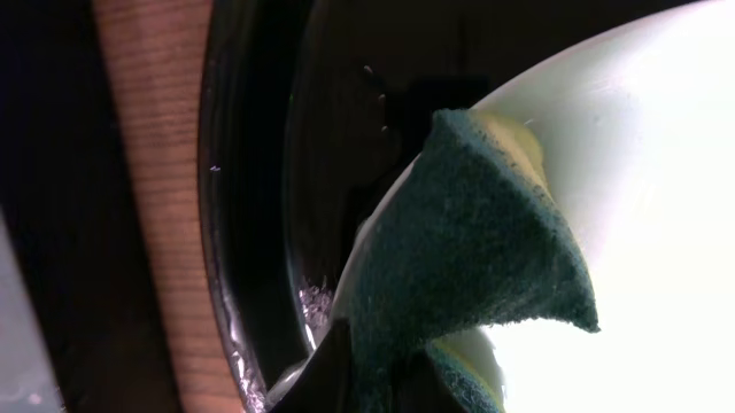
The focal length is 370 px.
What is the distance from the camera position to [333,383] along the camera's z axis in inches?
2.45

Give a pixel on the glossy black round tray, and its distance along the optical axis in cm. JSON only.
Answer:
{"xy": [248, 172], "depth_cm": 10.4}

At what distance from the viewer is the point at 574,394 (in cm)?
10.4

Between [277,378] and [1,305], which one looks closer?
[1,305]

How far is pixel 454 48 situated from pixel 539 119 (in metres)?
0.027

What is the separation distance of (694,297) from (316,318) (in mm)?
101

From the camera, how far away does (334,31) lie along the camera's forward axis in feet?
0.310

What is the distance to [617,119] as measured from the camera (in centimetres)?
8.7

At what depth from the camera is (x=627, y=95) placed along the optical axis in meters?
0.085

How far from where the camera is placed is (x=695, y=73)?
0.268 ft

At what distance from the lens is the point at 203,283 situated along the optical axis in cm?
12.1

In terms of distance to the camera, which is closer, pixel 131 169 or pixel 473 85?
pixel 473 85

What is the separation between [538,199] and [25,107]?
0.119 metres

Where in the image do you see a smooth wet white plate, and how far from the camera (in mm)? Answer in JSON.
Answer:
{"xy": [655, 230], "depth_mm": 92}

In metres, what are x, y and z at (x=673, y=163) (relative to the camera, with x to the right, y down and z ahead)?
(0.072, -0.010, 0.088)

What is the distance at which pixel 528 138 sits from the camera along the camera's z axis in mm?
90

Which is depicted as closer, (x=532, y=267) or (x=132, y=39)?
(x=532, y=267)

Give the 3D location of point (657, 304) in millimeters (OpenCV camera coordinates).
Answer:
(75, 26, 96)

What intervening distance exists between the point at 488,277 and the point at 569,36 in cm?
5.8
